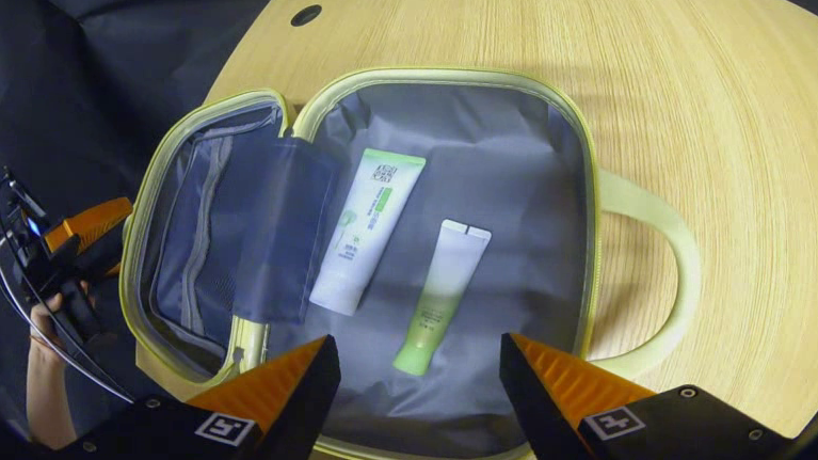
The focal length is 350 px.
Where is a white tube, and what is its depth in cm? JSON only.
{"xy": [365, 232], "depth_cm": 25.7}
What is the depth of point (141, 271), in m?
0.281
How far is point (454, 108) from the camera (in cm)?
24.7
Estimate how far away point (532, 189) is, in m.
0.237
